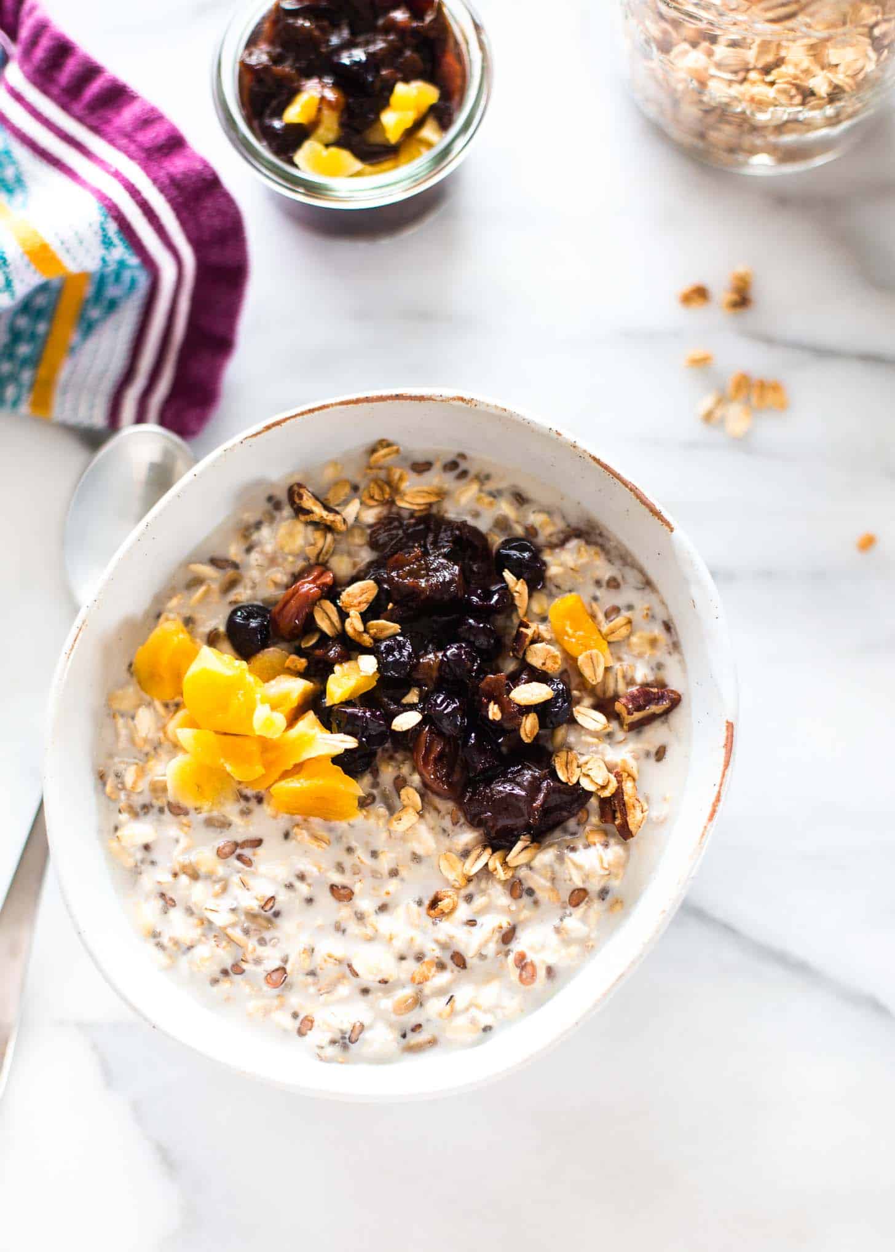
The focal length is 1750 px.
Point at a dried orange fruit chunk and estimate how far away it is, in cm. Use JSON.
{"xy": [299, 747], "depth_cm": 36.7}
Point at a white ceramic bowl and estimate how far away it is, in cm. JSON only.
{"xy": [165, 557], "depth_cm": 38.1}
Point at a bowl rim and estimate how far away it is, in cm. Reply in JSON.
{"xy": [485, 1053], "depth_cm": 37.6}
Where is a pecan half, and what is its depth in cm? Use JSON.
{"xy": [624, 806], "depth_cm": 37.3}
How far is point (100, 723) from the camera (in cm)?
38.4
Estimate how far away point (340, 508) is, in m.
0.388
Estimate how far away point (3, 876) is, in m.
0.420
